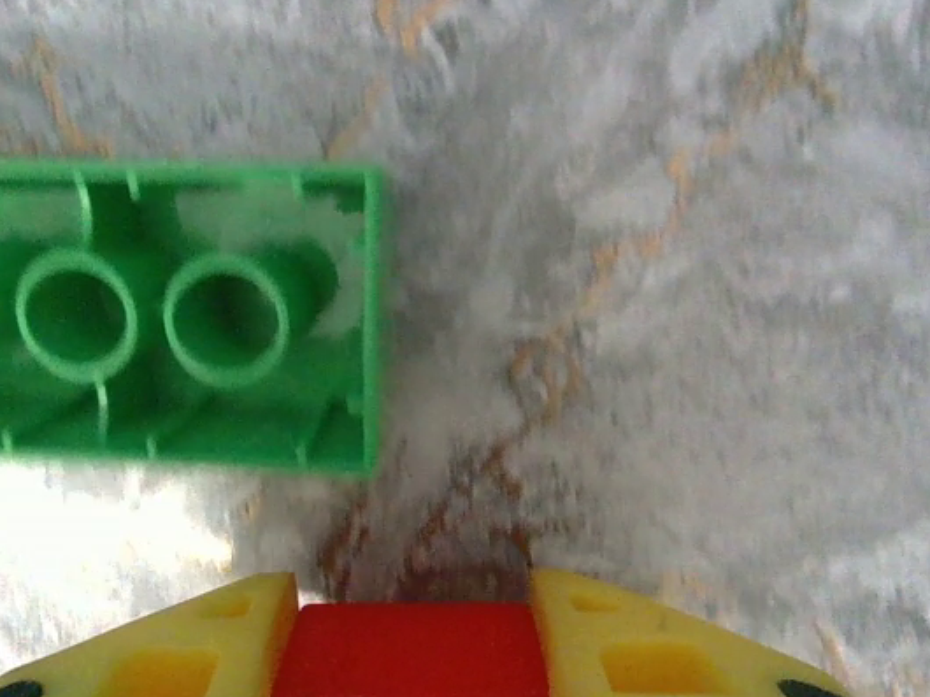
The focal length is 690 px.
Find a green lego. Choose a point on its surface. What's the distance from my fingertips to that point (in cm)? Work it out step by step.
Where the fingertips would meet: at (410, 608), depth ≈ 9.3 cm
Green lego: at (67, 304), depth ≈ 7.6 cm
Ahead = object depth - fingertip depth = 7.6 - 9.3 = -1.7 cm
Right of the fingertips ≈ -3.8 cm
Down from the fingertips ≈ -4.0 cm
Total distance = sqrt(ahead^2 + right^2 + down^2) = sqrt((-1.7)^2 + (-3.8)^2 + (-4.0)^2) = 5.8 cm
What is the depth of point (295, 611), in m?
0.078
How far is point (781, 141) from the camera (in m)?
0.082
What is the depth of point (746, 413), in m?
0.091
